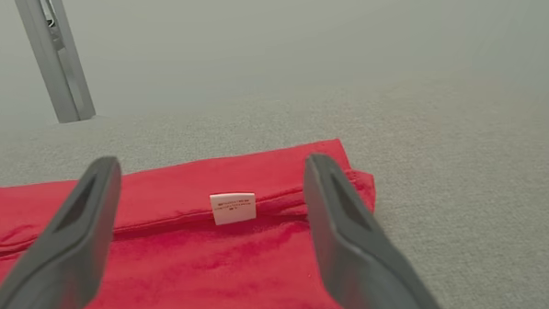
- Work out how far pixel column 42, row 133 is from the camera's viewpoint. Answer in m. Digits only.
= 0.457
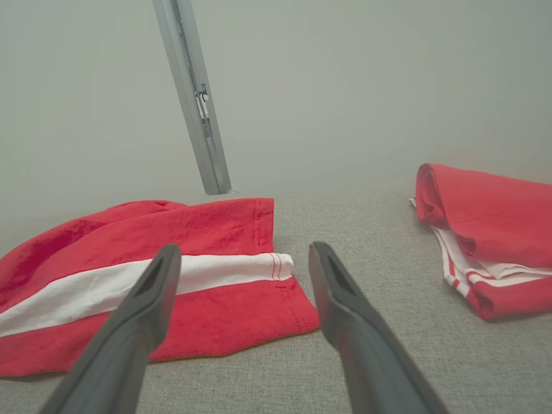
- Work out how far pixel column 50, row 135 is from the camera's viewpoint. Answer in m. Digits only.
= 0.776
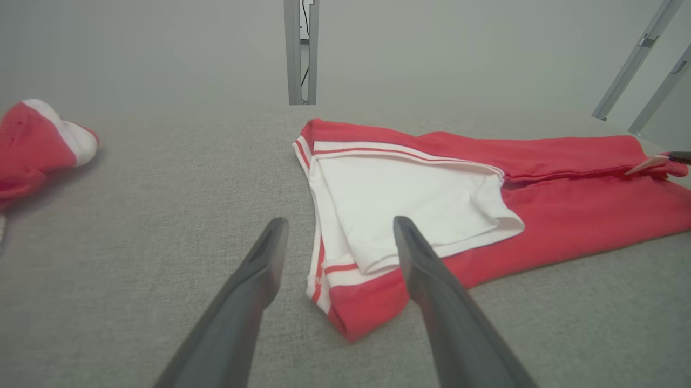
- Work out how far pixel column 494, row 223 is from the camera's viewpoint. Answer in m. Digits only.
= 0.170
